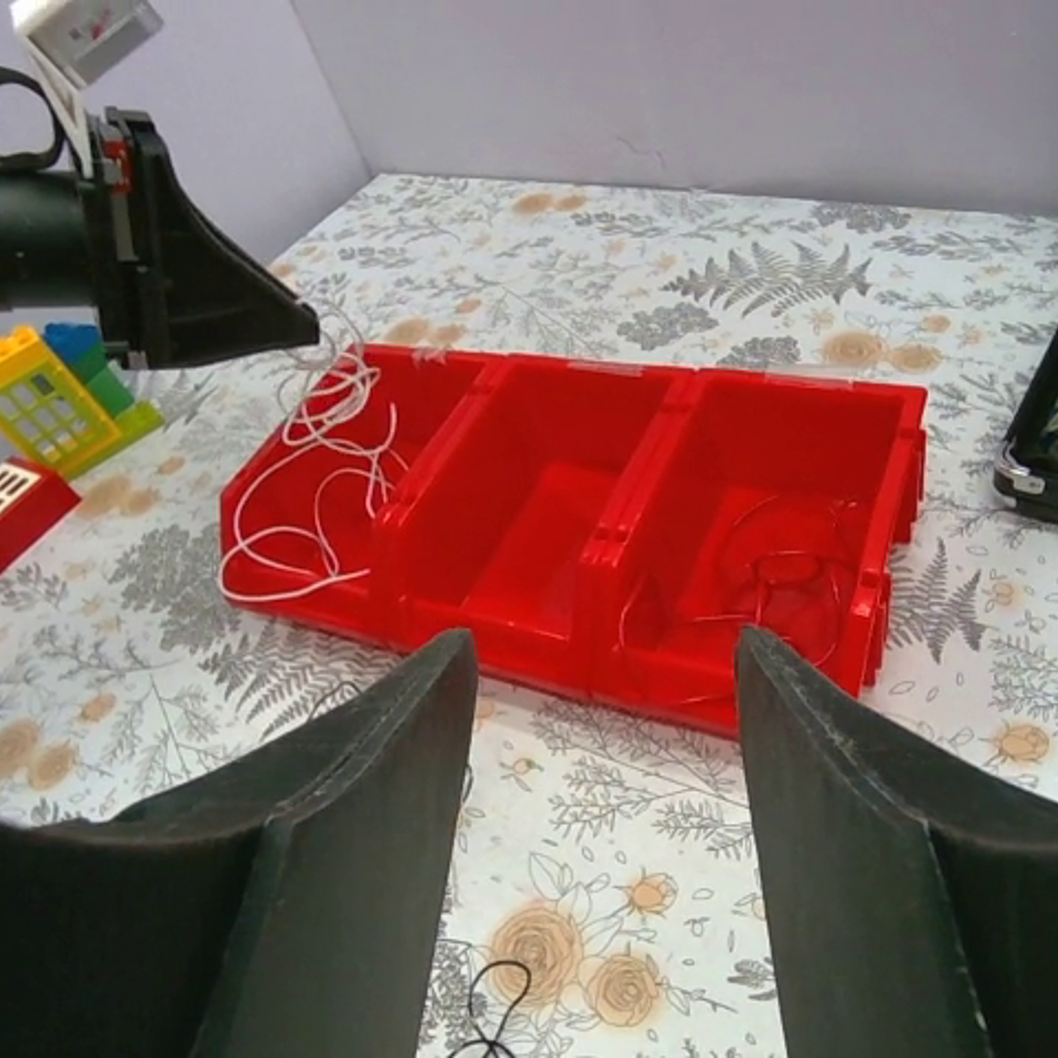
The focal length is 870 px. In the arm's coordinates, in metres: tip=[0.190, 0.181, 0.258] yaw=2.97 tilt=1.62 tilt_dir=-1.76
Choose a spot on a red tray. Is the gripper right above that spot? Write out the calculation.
Red tray: at (702, 534)
Going straight down, the gripper lands at: (761, 1023)
Error right in the image ~ -0.005 m
Error up in the image ~ 0.243 m
Image right, in the arm's axes = (cos(yaw), sin(yaw)) = (cos(2.97), sin(2.97)) = (-0.985, 0.171)
Image up, in the arm's axes = (-sin(yaw), cos(yaw)) = (-0.171, -0.985)
Move = error right * image right + error up * image up = -0.005 * (-0.985, 0.171) + 0.243 * (-0.171, -0.985) = (-0.037, -0.240) m
Goal = tip + move = (0.190, 0.181) + (-0.037, -0.240) = (0.153, -0.059) m
Length of the move = sqrt((-0.037)**2 + (-0.240)**2) = 0.243 m
Lined up (within 0.02 m)? 0.243 >= 0.02, so no
